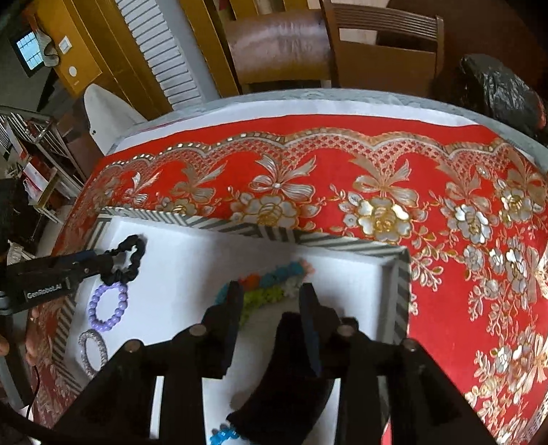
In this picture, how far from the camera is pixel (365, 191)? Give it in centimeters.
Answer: 19.9 centimeters
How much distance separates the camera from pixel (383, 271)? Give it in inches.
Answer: 6.0 inches
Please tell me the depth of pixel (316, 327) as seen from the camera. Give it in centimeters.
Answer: 8.0 centimeters
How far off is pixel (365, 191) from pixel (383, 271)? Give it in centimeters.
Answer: 8.2 centimeters
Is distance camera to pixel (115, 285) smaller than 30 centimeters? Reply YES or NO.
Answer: YES
